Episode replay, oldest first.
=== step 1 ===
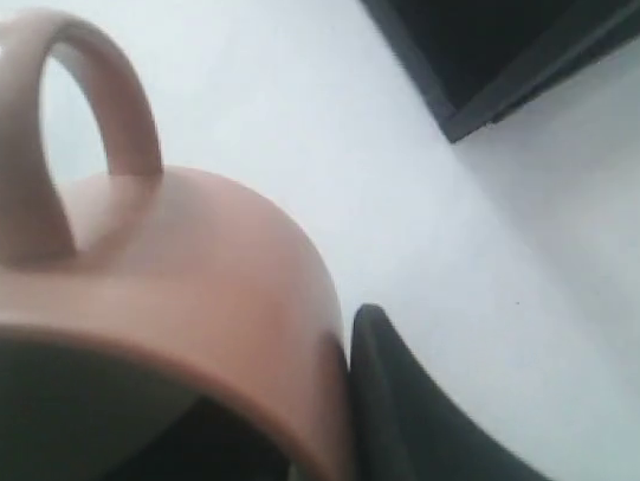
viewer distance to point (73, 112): 272mm
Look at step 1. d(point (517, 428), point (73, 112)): 249mm
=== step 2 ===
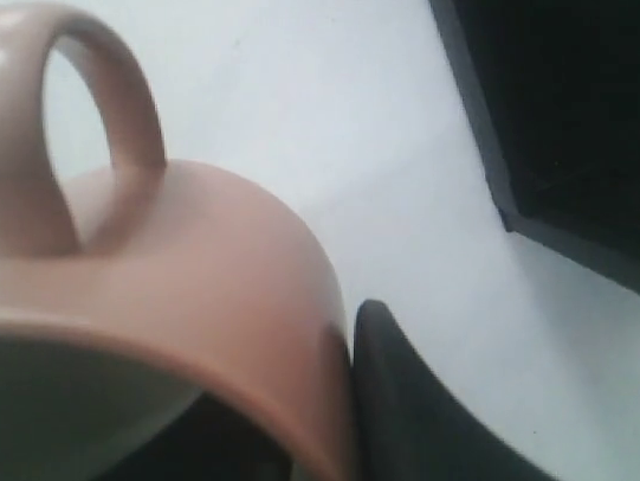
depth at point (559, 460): 227mm
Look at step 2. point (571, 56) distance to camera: 194mm
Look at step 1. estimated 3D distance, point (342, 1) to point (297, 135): 79mm
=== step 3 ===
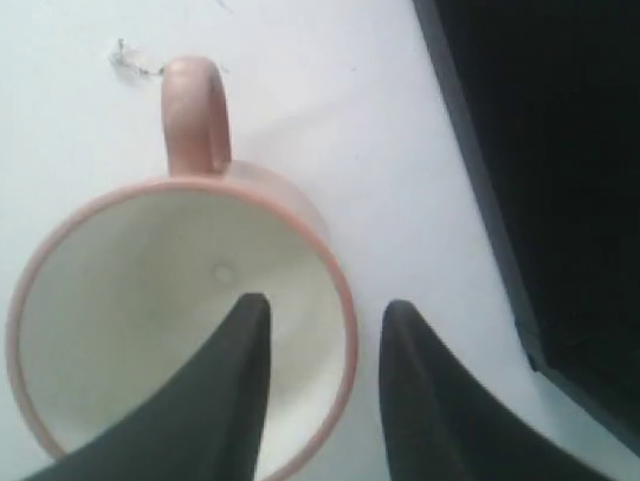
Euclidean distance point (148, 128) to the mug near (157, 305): 66mm
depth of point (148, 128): 218mm
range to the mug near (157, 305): 206mm
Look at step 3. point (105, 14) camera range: 213mm
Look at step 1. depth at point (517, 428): 268mm
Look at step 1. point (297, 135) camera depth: 284mm
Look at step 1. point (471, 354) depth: 272mm
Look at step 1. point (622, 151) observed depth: 302mm
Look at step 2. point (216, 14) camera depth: 199mm
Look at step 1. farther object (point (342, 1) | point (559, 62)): Point (342, 1)
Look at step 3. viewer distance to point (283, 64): 218mm
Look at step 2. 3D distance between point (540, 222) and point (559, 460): 102mm
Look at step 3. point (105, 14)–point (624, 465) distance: 266mm
